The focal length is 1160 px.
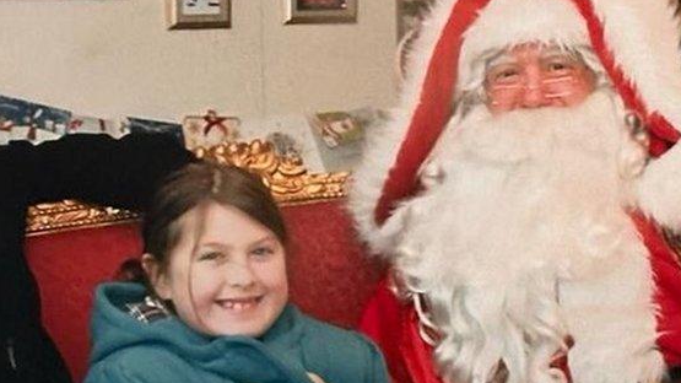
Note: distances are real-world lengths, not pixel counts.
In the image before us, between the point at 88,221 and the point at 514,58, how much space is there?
831 millimetres

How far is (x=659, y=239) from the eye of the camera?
6.68ft

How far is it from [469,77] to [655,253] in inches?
19.3

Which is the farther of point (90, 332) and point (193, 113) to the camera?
point (193, 113)

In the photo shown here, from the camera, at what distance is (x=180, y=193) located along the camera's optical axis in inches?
67.8

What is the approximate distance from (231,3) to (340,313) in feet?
3.34

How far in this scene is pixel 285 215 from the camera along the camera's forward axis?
2230 millimetres

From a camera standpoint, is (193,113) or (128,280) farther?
(193,113)

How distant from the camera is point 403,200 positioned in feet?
7.23

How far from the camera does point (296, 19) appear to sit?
9.94 ft

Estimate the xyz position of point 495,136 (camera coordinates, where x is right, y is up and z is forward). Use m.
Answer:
(0.28, 0.10, 2.11)

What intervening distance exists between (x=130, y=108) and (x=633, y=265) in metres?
1.32

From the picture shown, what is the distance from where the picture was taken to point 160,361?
1636 millimetres

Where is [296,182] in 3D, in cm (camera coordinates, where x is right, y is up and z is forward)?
(-9, 2, 227)

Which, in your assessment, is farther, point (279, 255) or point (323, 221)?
point (323, 221)

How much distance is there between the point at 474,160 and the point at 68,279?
0.75 m

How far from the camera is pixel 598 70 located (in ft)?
7.15

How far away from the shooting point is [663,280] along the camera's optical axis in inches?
78.9

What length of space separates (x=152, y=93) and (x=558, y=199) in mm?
1164

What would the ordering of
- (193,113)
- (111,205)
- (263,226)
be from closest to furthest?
(263,226)
(111,205)
(193,113)

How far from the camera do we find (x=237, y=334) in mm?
1661

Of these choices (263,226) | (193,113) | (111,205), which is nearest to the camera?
(263,226)

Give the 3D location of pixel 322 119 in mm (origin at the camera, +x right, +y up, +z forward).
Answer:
(-49, 190, 3078)
